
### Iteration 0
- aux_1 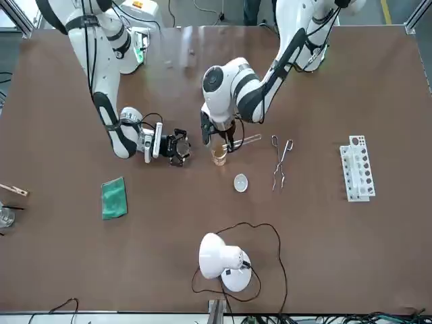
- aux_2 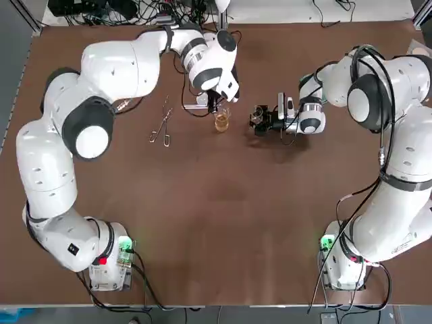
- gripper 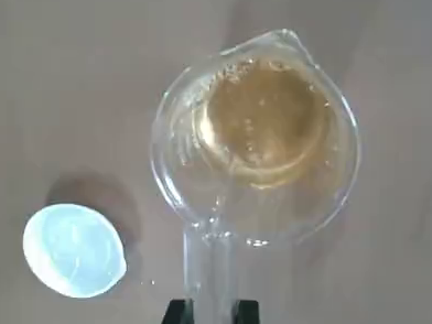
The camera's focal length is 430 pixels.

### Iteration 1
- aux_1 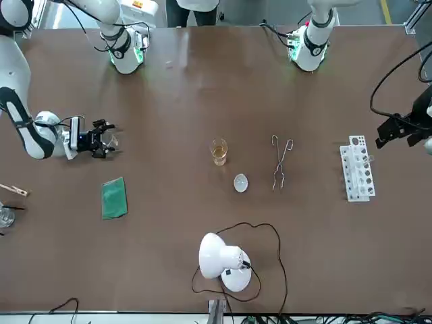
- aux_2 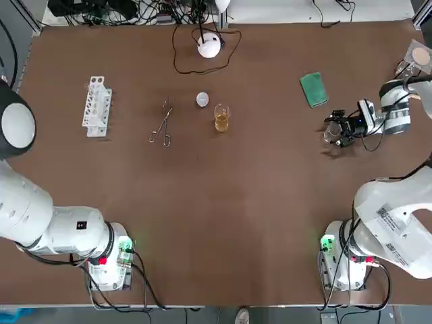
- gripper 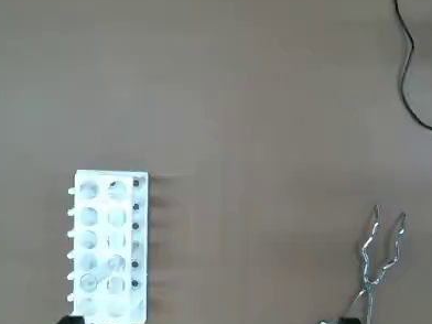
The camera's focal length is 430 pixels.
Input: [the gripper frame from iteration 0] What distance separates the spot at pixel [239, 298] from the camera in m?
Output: 0.294
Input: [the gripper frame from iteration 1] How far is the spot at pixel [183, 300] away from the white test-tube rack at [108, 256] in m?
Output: 0.152
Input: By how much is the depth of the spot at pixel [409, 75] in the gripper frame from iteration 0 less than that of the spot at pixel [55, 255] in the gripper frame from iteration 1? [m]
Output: 0.387
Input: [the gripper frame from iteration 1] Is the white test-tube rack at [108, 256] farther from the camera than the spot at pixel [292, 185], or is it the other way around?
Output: spot at pixel [292, 185]
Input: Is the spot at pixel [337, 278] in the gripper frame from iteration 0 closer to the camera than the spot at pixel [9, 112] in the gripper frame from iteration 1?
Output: yes
